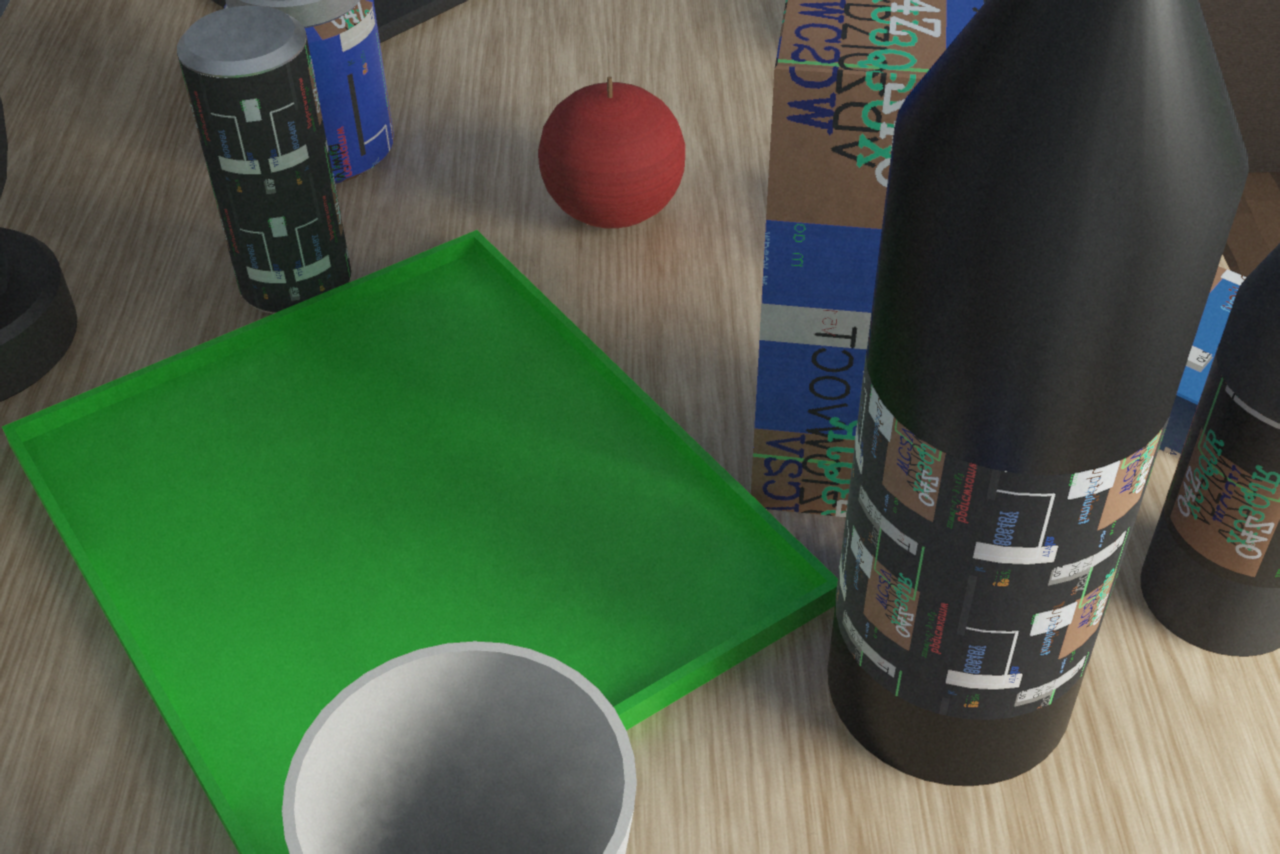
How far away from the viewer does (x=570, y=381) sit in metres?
0.656

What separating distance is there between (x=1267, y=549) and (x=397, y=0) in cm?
59.6

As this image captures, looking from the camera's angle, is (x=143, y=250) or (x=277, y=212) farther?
(x=143, y=250)

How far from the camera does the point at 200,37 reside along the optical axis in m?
0.615

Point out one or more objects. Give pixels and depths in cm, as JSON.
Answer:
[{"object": "can", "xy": [266, 153], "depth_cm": 62.9}]

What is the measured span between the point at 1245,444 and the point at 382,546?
319mm

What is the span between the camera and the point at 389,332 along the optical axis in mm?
681

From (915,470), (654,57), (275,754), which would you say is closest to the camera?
(915,470)

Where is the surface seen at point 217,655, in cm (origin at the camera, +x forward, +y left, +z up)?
(55.3, 15.6, -8.5)

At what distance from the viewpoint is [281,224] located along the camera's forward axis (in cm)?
65.4

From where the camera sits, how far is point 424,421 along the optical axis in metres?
0.639

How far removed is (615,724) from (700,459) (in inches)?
8.87

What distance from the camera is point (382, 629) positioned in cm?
56.0

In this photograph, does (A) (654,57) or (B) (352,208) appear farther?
(A) (654,57)

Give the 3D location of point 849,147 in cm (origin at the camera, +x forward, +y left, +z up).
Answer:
(47.8, -6.7, 9.0)

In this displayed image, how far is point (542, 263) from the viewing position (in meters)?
0.720

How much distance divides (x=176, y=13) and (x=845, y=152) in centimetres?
56.4

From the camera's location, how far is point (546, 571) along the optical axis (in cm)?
57.9
